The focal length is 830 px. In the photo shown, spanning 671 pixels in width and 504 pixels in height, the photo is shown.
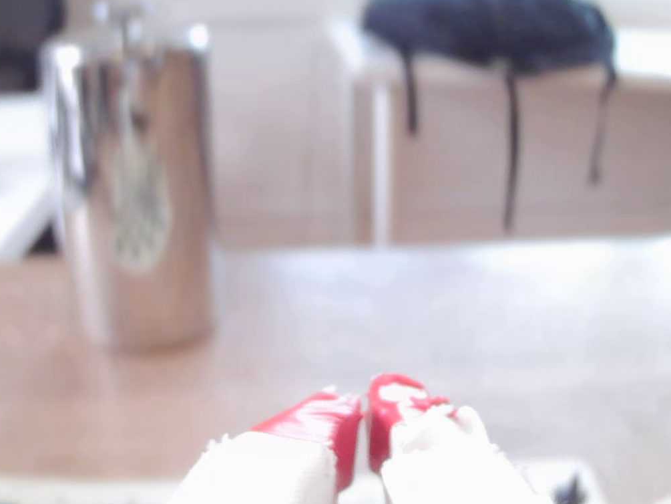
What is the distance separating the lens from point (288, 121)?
150.1 centimetres

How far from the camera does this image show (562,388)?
0.411 m

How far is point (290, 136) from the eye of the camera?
1.514 meters

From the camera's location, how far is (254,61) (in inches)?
56.90

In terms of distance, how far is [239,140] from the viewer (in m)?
1.514

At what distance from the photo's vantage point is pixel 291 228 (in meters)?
1.602

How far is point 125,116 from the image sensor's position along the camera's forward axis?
0.368 meters

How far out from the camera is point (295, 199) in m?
1.575

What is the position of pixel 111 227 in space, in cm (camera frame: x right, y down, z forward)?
(-10.9, -1.2, 39.2)

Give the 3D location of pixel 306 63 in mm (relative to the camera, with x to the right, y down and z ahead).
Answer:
(-49, -337, 1448)

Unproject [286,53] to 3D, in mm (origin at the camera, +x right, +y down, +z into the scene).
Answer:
(-86, -354, 1442)

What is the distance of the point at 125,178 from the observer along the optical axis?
15.03 inches
